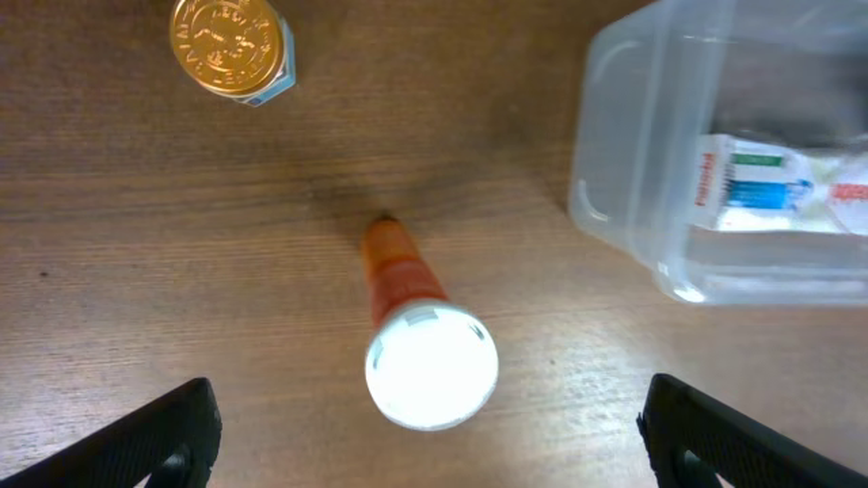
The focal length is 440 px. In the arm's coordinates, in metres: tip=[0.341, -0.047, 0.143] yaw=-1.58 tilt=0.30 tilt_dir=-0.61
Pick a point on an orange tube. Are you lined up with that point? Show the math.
Orange tube: pixel (402, 279)
Going straight down, the gripper lands at: (420, 366)
Gap right in the image ≈ 0.000 m
Gap up in the image ≈ 0.012 m
Image right, in the arm's axes = (cos(yaw), sin(yaw)) = (cos(-1.58), sin(-1.58)) = (-0.009, -1.000)
Image up, in the arm's axes = (-sin(yaw), cos(yaw)) = (1.000, -0.009)
Move = gap right × image right + gap up × image up = 0.000 × (-0.009, -1.000) + 0.012 × (1.000, -0.009) = (0.012, 0.000) m
New position = tip + move = (0.341, -0.047) + (0.012, 0.000) = (0.353, -0.047) m
Length of the move = √(0.012² + 0.000²) = 0.012 m
Lined up (within 0.02 m)? 0.012 < 0.02, so yes
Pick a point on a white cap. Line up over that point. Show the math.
White cap: pixel (431, 353)
Going straight down, the gripper lands at: (420, 366)
Gap right in the image ≈ 0.003 m
Gap up in the image ≈ 0.003 m
Image right, in the arm's axes = (cos(yaw), sin(yaw)) = (cos(-1.58), sin(-1.58)) = (-0.009, -1.000)
Image up, in the arm's axes = (-sin(yaw), cos(yaw)) = (1.000, -0.009)
Move = gap right × image right + gap up × image up = 0.003 × (-0.009, -1.000) + 0.003 × (1.000, -0.009) = (0.003, -0.003) m
New position = tip + move = (0.341, -0.047) + (0.003, -0.003) = (0.344, -0.050) m
Length of the move = √(0.003² + (-0.003)²) = 0.004 m
Lined up to begin with (within 0.02 m)? 0.004 < 0.02, so yes
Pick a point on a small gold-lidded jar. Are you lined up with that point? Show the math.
Small gold-lidded jar: pixel (233, 46)
Going straight down, the gripper lands at: (420, 366)
Gap right in the image ≈ -0.058 m
Gap up in the image ≈ 0.090 m
Image right, in the arm's axes = (cos(yaw), sin(yaw)) = (cos(-1.58), sin(-1.58)) = (-0.009, -1.000)
Image up, in the arm's axes = (-sin(yaw), cos(yaw)) = (1.000, -0.009)
Move = gap right × image right + gap up × image up = -0.058 × (-0.009, -1.000) + 0.090 × (1.000, -0.009) = (0.091, 0.057) m
New position = tip + move = (0.341, -0.047) + (0.091, 0.057) = (0.432, 0.010) m
Length of the move = √(0.091² + 0.057²) = 0.107 m
Lined up (within 0.02 m)? 0.107 ≥ 0.02, so no
